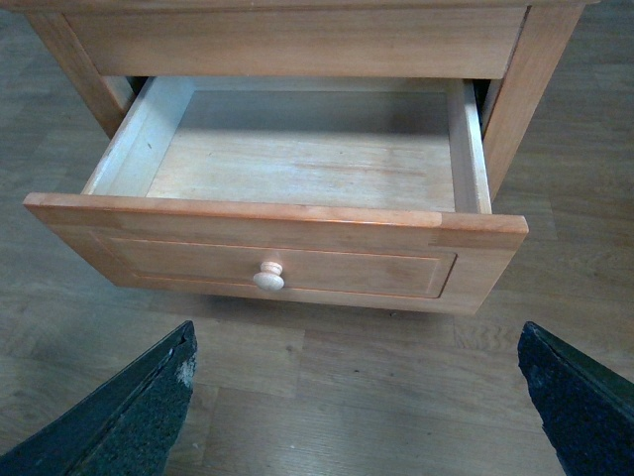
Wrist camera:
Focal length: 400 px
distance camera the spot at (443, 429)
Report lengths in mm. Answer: 560 millimetres.
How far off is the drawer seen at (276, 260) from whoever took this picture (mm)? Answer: 319 millimetres.
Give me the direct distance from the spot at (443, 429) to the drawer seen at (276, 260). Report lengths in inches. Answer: 16.1 inches.
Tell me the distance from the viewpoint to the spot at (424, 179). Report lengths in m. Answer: 0.417 metres.
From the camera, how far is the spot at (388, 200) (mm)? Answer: 407 millimetres.
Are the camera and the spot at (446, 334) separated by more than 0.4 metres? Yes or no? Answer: Yes.
